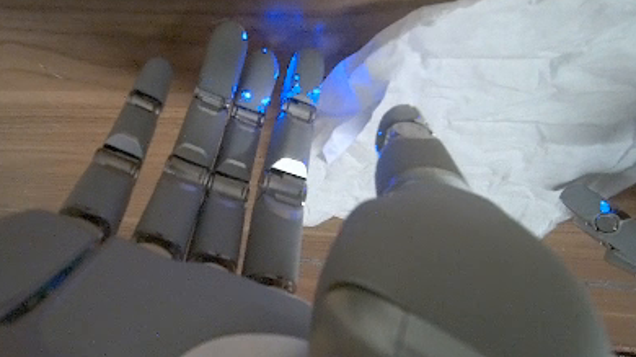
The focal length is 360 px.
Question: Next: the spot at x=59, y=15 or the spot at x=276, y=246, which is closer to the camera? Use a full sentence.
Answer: Between the spot at x=59, y=15 and the spot at x=276, y=246, the one closer to the camera is the spot at x=276, y=246.

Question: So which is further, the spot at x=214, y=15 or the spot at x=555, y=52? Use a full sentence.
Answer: Given the spot at x=214, y=15 and the spot at x=555, y=52, the farther one from the lens is the spot at x=555, y=52.

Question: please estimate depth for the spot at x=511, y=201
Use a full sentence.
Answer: The spot at x=511, y=201 has a depth from the camera of 27 cm.

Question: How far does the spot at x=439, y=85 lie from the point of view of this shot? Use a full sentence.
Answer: Measured from the camera, the spot at x=439, y=85 is 18 cm away.

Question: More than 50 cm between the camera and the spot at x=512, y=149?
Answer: no

